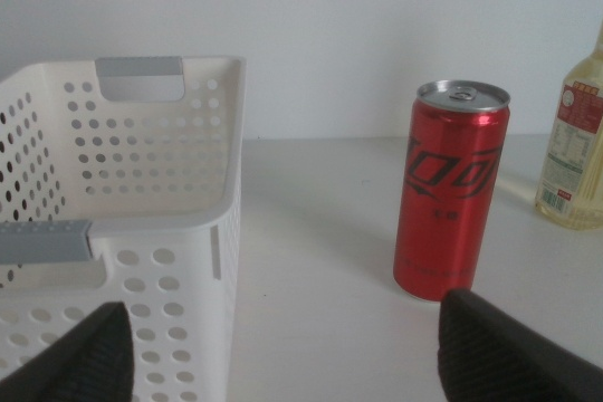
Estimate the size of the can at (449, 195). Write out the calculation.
True size ≈ 15.1 cm
Edge pixels: (437, 300), (464, 80)
Size in the image = sqrt((464 - 437)^2 + (300 - 80)^2) = 222 px
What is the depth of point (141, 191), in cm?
47.9
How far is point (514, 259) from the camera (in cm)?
42.6
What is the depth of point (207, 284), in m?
0.224
